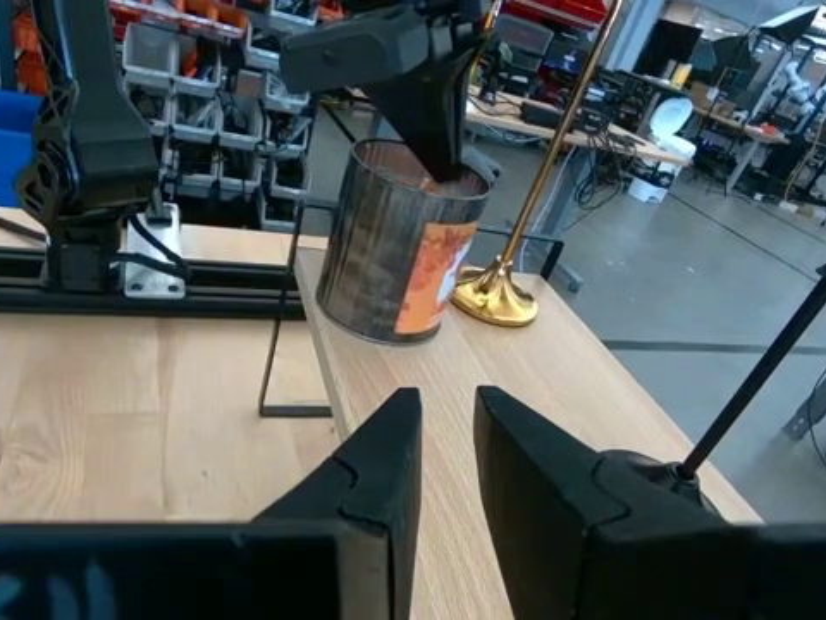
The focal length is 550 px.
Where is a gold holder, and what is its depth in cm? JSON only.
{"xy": [486, 295], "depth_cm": 36.1}
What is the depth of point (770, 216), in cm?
527.6
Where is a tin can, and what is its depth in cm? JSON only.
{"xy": [406, 223], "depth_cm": 26.4}
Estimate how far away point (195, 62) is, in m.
1.847
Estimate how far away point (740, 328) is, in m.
3.044
